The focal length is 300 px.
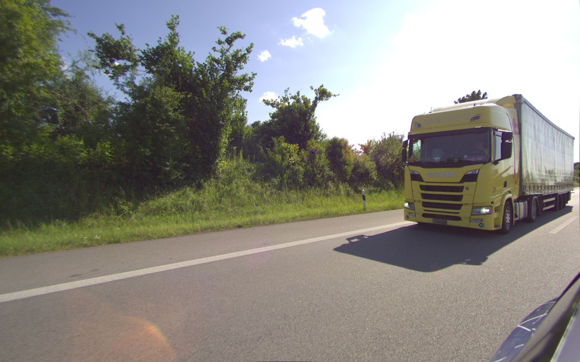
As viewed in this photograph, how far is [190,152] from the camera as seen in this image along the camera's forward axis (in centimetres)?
1419

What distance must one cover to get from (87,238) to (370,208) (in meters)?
11.3

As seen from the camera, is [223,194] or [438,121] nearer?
[438,121]

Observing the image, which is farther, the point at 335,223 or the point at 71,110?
the point at 71,110

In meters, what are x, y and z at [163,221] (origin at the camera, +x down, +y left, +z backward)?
(1.43, 4.14, -10.12)

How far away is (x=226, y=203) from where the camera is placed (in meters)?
12.6

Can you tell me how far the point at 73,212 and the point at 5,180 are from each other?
7.36ft

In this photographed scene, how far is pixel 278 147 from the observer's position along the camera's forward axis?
17411 millimetres

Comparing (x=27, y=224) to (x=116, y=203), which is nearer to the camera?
(x=27, y=224)

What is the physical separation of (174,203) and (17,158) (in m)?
4.96

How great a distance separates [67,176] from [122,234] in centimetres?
420

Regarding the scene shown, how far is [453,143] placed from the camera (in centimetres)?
1027

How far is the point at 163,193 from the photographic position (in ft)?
38.0

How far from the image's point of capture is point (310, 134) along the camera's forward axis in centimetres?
2167

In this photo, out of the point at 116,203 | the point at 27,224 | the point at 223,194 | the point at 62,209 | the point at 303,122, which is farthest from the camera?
the point at 303,122

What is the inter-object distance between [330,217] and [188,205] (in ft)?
17.8

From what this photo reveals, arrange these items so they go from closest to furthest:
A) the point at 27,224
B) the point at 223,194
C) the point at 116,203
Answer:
the point at 27,224 < the point at 116,203 < the point at 223,194

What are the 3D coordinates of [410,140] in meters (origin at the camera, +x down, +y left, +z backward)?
(-1.16, -4.06, -9.75)

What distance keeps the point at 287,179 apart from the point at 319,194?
6.79 feet

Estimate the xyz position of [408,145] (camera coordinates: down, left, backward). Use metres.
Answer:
(-1.02, -4.02, -9.83)

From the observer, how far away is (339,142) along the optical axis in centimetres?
1960

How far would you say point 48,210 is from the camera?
8898 millimetres

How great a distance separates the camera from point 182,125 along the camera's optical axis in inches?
506
